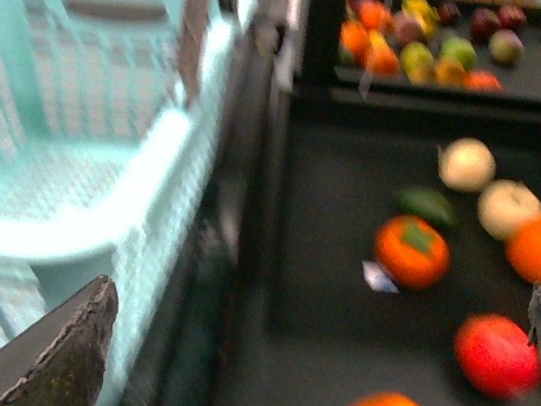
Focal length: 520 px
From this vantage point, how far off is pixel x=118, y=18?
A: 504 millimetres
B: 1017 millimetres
A
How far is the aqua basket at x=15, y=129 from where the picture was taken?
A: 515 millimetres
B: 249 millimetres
A
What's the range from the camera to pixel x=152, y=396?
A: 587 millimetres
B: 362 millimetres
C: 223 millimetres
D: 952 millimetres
B
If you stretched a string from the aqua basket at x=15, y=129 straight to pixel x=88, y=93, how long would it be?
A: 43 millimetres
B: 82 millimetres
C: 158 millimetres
B
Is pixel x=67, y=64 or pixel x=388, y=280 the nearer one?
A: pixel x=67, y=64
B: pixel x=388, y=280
A
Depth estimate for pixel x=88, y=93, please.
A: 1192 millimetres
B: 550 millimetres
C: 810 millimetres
B
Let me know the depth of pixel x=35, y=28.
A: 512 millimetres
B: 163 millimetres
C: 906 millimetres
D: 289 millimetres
A
